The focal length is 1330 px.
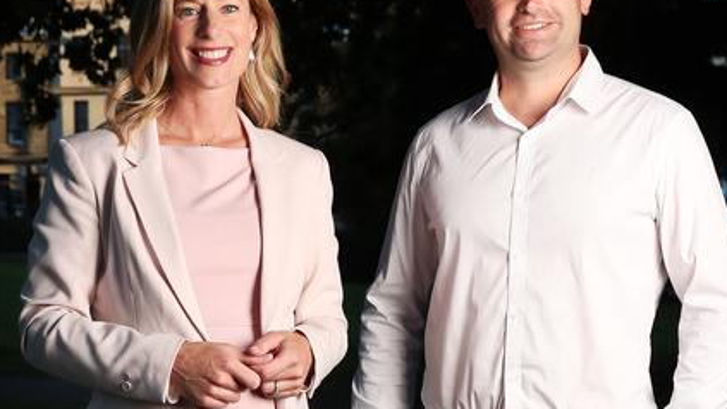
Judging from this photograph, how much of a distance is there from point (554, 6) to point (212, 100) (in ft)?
2.97

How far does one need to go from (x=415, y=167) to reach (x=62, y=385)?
36.6ft

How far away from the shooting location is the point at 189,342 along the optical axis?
314cm

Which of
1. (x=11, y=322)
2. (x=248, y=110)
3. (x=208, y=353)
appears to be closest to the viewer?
(x=208, y=353)

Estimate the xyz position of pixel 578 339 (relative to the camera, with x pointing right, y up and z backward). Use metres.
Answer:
(0.51, -0.32, -3.20)

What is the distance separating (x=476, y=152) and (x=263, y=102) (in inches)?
24.9

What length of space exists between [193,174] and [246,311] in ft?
1.27

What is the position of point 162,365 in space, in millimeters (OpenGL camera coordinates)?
(-472, -377, -3109)

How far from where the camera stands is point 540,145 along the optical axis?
3323 mm

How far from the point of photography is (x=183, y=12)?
3365 millimetres

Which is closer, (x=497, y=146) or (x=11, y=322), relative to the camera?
(x=497, y=146)

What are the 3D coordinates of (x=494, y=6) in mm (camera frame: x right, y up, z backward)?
(325, 495, -3319)

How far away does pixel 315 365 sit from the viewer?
130 inches

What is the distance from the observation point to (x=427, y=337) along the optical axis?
341 cm

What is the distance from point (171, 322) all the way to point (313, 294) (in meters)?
0.41

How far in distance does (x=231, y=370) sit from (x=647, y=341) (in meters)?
1.01

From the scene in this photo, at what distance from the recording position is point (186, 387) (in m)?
3.13

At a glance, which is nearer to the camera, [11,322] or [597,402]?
[597,402]

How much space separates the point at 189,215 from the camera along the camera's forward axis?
3300mm

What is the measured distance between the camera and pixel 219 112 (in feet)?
11.4

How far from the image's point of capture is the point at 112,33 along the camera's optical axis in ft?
43.7

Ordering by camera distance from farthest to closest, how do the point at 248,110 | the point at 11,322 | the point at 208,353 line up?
the point at 11,322
the point at 248,110
the point at 208,353
